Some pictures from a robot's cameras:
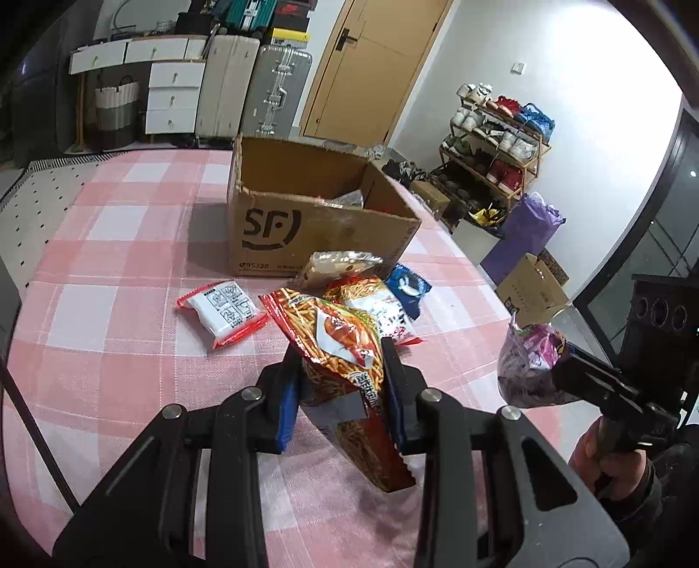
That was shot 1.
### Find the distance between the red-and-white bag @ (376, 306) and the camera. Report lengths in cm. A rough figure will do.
31

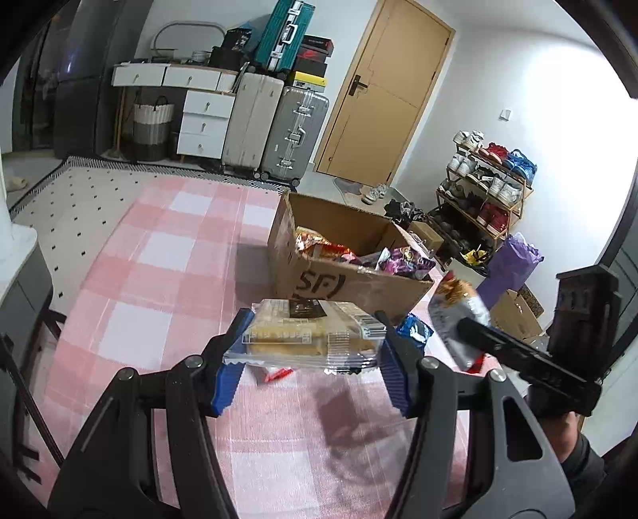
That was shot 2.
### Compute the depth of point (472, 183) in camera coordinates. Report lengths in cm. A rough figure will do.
184

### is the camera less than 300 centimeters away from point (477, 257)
Yes

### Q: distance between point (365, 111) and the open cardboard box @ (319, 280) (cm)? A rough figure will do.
324

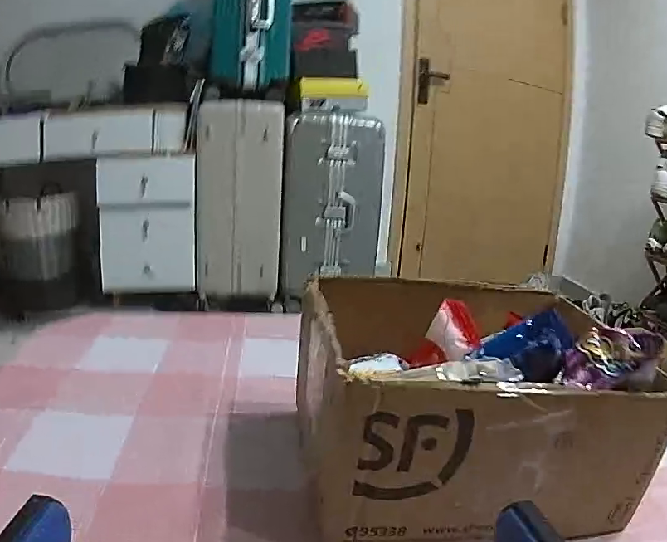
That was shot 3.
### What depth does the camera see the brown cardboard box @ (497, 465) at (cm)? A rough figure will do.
25

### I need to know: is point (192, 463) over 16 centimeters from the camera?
Yes

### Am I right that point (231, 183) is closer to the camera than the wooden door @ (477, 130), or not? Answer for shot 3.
Yes

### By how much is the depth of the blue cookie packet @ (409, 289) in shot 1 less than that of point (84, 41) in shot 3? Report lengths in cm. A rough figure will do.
181

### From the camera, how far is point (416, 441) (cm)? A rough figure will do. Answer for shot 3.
25

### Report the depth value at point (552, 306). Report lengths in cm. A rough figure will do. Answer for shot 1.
128

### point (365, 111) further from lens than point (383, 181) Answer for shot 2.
No

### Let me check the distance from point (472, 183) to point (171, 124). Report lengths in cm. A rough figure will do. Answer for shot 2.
286

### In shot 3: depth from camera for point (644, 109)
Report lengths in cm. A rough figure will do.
262

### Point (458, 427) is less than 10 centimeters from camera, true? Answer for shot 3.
No

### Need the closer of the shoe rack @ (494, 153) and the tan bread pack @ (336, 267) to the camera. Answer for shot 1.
tan bread pack

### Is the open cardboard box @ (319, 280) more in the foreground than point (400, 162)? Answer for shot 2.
Yes

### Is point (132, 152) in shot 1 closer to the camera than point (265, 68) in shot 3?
Yes

